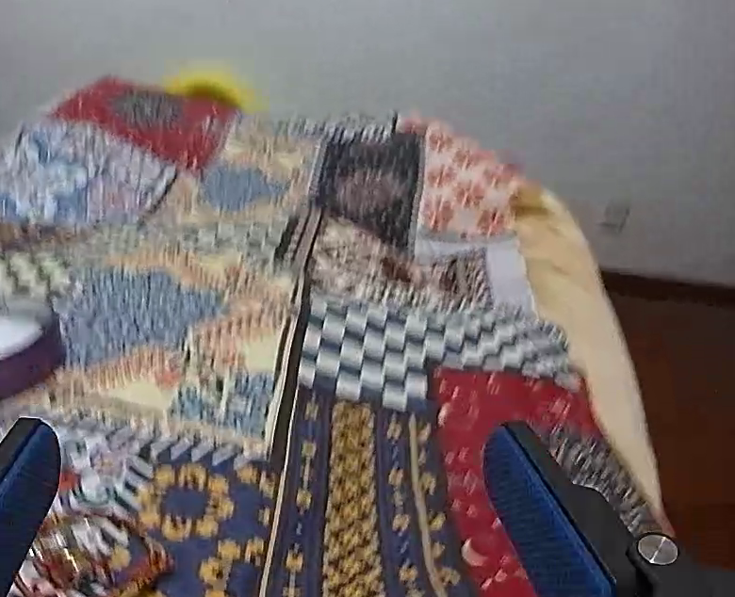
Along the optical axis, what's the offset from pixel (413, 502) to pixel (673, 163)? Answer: 4.3 feet
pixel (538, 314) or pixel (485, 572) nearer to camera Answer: pixel (485, 572)
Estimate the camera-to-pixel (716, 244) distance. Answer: 5.7 feet
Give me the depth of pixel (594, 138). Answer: 5.1 feet
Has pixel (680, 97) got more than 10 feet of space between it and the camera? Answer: no
